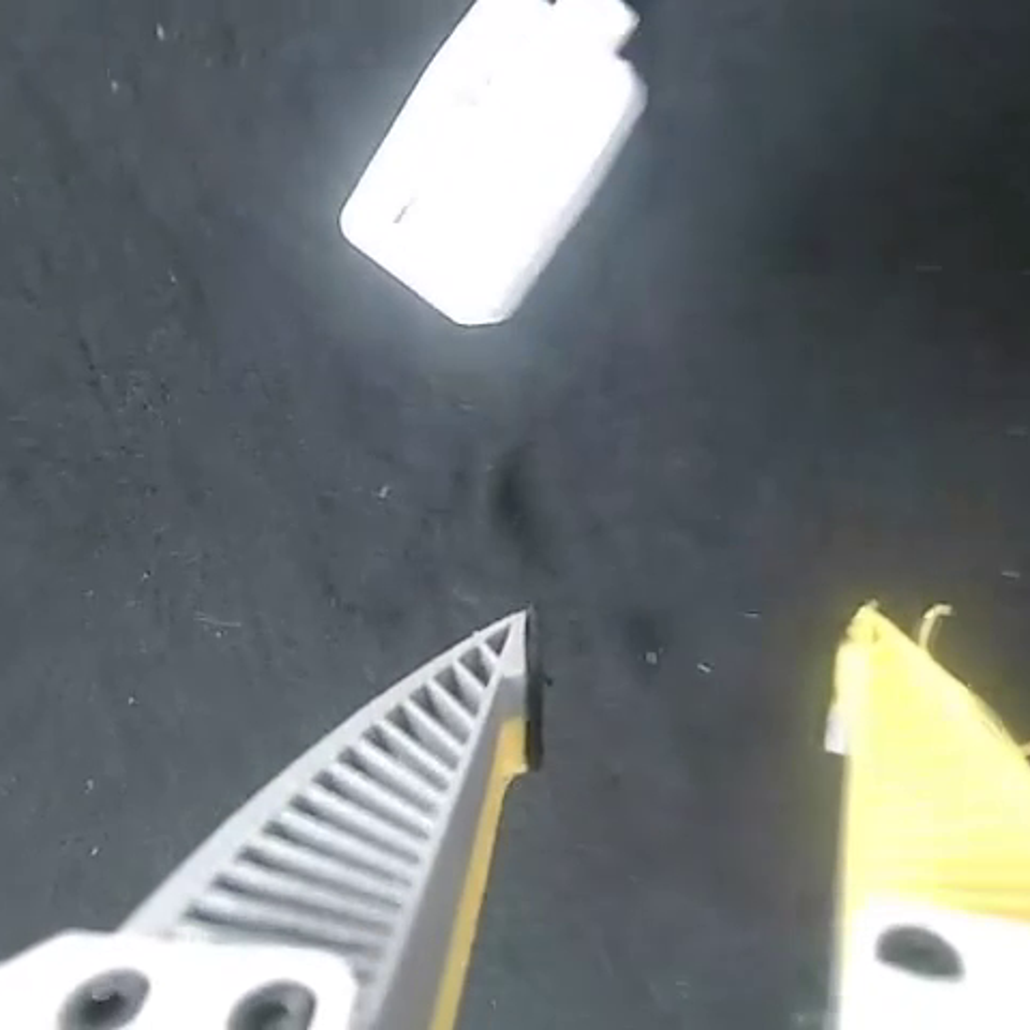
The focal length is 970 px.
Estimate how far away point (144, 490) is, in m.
0.208
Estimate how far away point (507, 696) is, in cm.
11.5
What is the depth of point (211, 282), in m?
0.191
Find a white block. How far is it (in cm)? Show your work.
Pixel: (492, 157)
Edge pixels: (419, 82), (590, 196)
Span in the image = sqrt((590 - 419)^2 + (196 - 82)^2) = 206 px
True span: about 3.1 cm
Distance = focal length * true span / span in the image = 970 * 3.1 / 206 = 14.6 cm
